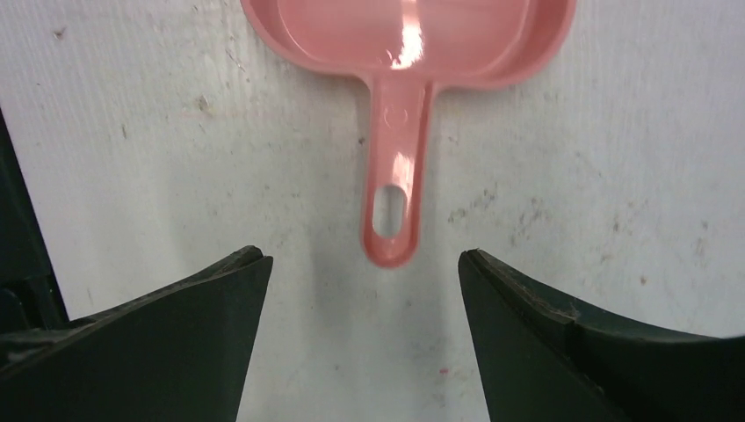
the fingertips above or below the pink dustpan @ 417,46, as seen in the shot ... Below
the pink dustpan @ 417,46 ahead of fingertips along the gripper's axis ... 10 cm
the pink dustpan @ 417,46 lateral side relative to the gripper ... Right
